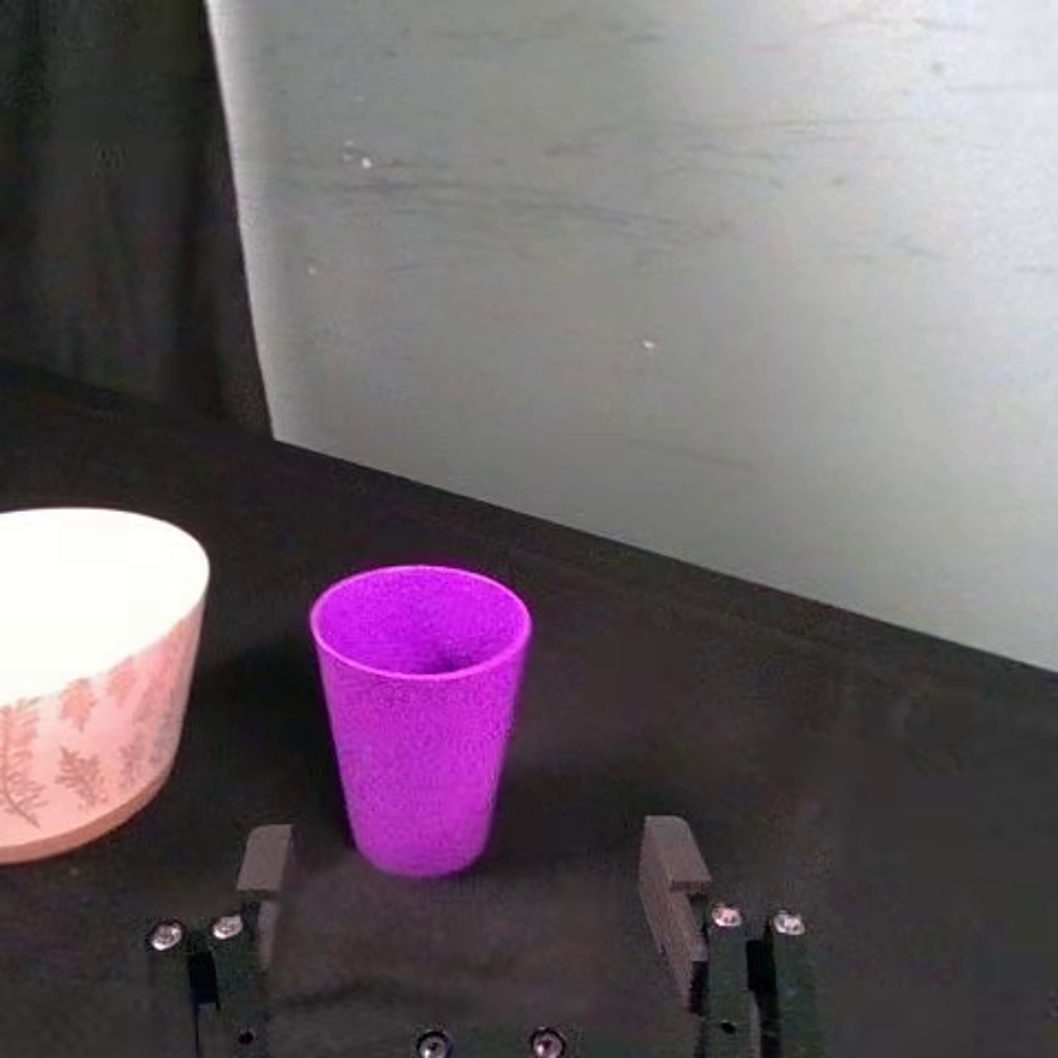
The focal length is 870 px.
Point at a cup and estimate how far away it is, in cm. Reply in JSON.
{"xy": [422, 644], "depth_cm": 29.3}
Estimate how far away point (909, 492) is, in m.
0.65
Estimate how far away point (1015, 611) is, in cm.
63.6
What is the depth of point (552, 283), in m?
0.78
